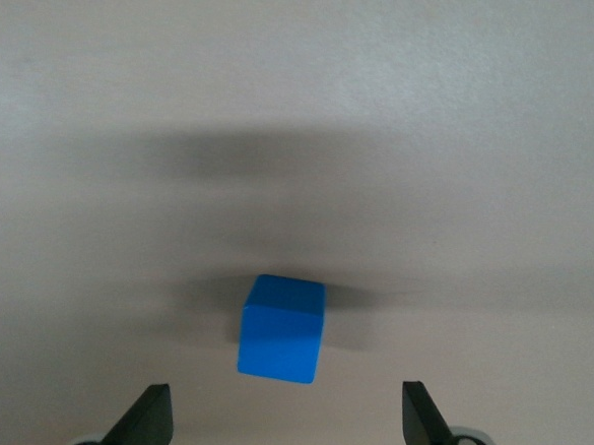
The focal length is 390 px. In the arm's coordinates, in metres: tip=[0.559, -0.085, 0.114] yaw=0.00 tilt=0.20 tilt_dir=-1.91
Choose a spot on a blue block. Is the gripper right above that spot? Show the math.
Blue block: at (282, 324)
Spot straight below the gripper: (303, 299)
Gap right in the picture ≈ -0.012 m
Gap up in the picture ≈ -0.011 m
Picture right, in the arm's axes = (cos(yaw), sin(yaw)) = (cos(0.00), sin(0.00)) = (1.000, 0.000)
Picture up, in the arm's axes = (-sin(yaw), cos(yaw)) = (0.000, 1.000)
Move = gap right * picture right + gap up * picture up = -0.012 * (1.000, 0.000) + (-0.011) * (0.000, 1.000) = (-0.012, -0.011) m
New position = tip + move = (0.559, -0.085) + (-0.012, -0.011) = (0.547, -0.096) m
Length of the move = sqrt((-0.012)^2 + (-0.011)^2) = 0.016 m
Lined up (within 0.02 m)? 0.016 < 0.02, so yes
